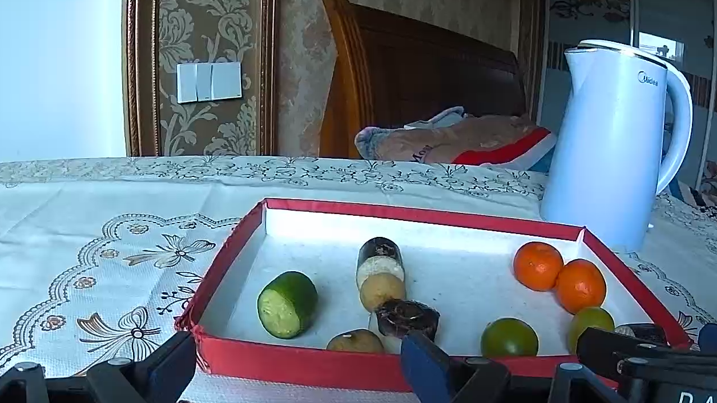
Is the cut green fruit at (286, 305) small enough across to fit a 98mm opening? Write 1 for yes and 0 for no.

1

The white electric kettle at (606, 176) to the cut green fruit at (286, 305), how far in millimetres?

394mm

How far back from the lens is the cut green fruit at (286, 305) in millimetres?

246mm

